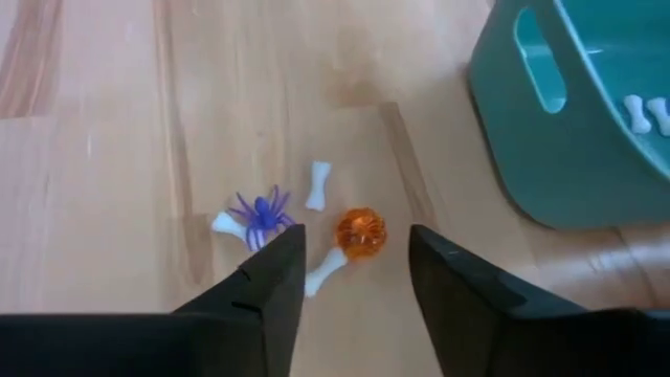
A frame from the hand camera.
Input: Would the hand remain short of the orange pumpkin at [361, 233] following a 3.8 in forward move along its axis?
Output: No
